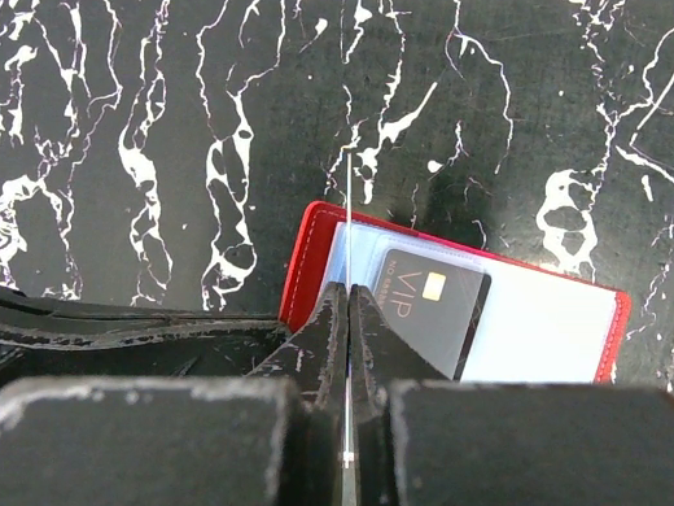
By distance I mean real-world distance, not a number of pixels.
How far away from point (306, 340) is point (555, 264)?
155mm

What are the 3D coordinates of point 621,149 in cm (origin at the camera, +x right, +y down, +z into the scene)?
(12.2, -4.4, 21.1)

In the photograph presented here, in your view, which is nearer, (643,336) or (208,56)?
(643,336)

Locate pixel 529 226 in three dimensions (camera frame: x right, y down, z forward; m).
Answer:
(0.085, -0.012, 0.221)

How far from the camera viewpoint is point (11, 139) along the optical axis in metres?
0.298

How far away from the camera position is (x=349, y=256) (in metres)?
0.190

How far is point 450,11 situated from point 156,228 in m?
0.184

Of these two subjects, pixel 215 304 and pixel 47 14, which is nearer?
pixel 215 304

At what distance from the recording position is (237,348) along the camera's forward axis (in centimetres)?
16.7

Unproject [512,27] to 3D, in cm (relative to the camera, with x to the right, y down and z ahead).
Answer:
(8.0, -10.2, 22.2)

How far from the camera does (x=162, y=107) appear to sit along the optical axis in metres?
0.271

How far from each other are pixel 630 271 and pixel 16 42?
1.148ft

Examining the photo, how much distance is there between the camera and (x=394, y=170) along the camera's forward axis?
237 millimetres

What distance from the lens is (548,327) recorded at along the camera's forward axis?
219 mm

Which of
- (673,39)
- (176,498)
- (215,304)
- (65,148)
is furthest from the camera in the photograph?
(65,148)

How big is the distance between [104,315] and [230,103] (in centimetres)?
14.7

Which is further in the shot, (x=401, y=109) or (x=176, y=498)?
(x=401, y=109)

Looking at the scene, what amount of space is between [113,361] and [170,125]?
163mm

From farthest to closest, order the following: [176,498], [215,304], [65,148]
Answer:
[65,148], [215,304], [176,498]

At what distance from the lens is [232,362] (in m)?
0.167

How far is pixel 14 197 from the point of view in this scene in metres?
0.297

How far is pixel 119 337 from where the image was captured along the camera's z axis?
0.137m

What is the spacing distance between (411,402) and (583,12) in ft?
0.781
